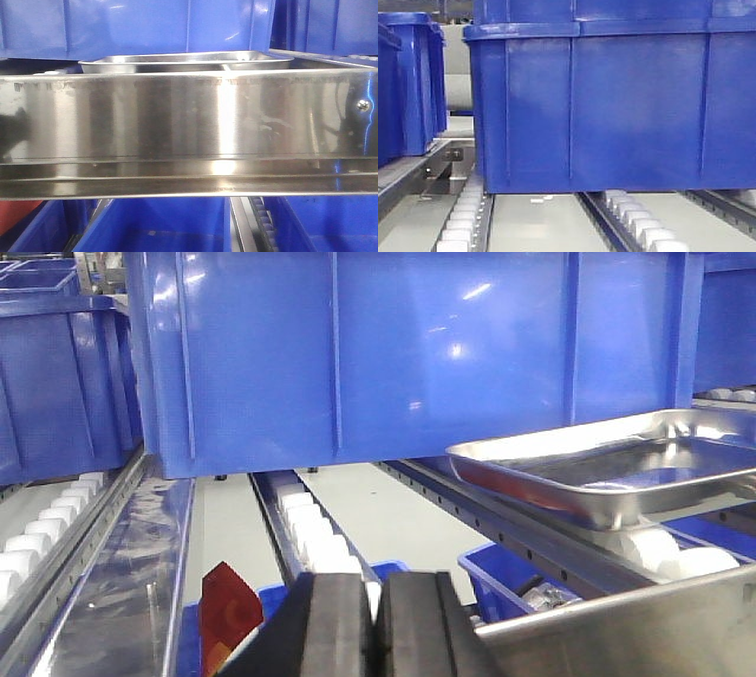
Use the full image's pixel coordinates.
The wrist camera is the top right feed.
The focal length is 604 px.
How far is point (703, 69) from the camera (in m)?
0.61
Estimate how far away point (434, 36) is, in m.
0.91
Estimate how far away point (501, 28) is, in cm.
60.8
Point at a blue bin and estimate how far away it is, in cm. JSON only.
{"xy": [636, 92], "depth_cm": 62.5}
